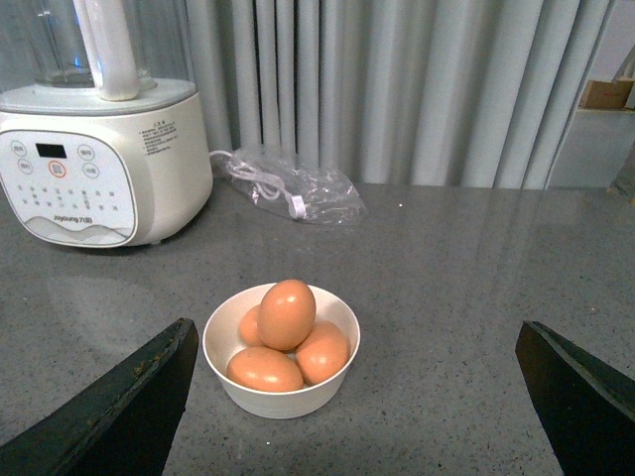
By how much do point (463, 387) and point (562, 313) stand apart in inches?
6.27

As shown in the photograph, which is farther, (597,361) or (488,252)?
(488,252)

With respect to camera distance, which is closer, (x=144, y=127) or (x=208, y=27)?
(x=144, y=127)

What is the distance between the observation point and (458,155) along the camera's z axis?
68.6 centimetres

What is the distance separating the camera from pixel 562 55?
560 millimetres

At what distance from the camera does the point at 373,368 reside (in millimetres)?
334

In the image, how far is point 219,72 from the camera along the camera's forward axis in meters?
0.614

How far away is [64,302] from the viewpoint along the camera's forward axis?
399 millimetres

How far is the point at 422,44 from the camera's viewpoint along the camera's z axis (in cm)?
59.3

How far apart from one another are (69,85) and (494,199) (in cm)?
60.4

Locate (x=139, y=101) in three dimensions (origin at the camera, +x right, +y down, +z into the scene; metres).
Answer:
(-0.193, -0.153, 0.423)

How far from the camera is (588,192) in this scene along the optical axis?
662 millimetres

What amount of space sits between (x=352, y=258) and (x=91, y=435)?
16.81 inches

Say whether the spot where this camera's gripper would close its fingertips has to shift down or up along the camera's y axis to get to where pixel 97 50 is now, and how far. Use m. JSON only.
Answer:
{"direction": "up", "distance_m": 0.214}

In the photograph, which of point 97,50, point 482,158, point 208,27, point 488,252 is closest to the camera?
point 97,50

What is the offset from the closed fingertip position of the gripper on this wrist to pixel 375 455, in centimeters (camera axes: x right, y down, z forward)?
(3.1, 12.3, 16.7)

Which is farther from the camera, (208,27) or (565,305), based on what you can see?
(208,27)

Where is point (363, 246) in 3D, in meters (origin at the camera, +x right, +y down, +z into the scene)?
(0.058, 0.005, 0.506)

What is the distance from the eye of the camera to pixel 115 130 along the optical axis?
1.310ft

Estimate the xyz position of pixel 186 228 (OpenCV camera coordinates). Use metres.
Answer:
(-0.180, -0.019, 0.537)

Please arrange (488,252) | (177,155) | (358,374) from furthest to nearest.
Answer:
(488,252) → (177,155) → (358,374)

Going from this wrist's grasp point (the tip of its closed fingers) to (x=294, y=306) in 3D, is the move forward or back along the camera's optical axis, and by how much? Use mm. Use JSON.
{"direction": "forward", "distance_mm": 186}

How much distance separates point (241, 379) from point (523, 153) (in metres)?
0.595

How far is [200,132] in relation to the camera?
1.719 feet

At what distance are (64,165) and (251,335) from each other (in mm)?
272

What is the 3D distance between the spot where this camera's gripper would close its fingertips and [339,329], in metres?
0.226

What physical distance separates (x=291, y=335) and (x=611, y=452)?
0.762 ft
